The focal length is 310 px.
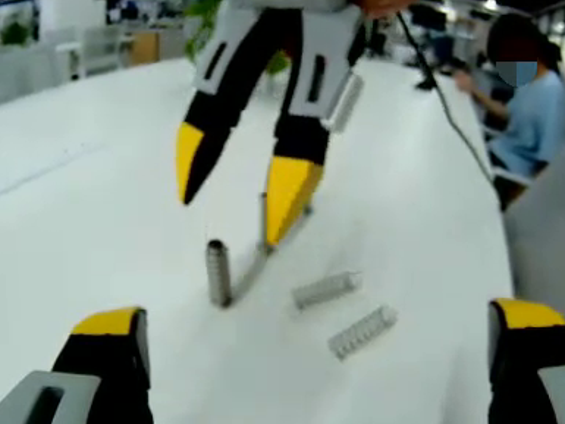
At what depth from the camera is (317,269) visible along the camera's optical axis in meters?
0.264

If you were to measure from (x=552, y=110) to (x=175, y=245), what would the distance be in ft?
3.823

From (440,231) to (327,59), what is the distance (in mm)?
251

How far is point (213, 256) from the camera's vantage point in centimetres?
19.5

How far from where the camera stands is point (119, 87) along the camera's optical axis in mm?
743

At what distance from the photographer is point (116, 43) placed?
2463 millimetres

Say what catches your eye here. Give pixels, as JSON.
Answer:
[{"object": "thin rod", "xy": [263, 212]}]

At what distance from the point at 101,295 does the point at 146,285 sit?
0.129 feet

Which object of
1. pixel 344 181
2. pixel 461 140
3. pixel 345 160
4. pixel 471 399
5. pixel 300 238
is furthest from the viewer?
pixel 461 140

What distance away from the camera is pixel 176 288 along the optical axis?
9.19 inches

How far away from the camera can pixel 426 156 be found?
0.478 metres

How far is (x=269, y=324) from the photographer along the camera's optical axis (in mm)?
214

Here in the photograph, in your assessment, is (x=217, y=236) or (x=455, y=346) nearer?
(x=455, y=346)

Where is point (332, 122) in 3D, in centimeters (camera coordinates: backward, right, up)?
(-14.5, 2.4, 4.3)

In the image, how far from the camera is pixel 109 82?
796 millimetres

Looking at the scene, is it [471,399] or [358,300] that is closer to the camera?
[471,399]

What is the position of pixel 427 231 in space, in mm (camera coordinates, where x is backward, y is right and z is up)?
(-311, 155, -24)

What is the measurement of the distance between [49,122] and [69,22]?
5.009m
